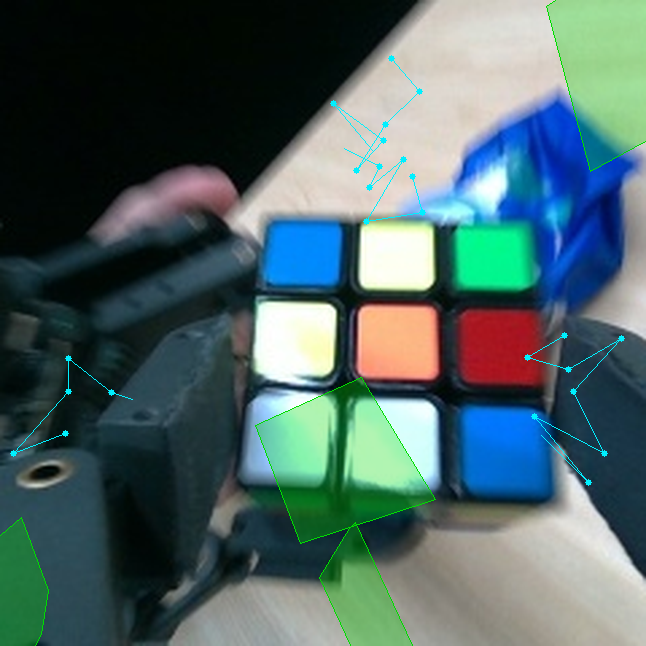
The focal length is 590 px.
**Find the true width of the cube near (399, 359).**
approx. 5.4 centimeters

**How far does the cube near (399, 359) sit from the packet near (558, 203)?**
approx. 20.5 centimeters

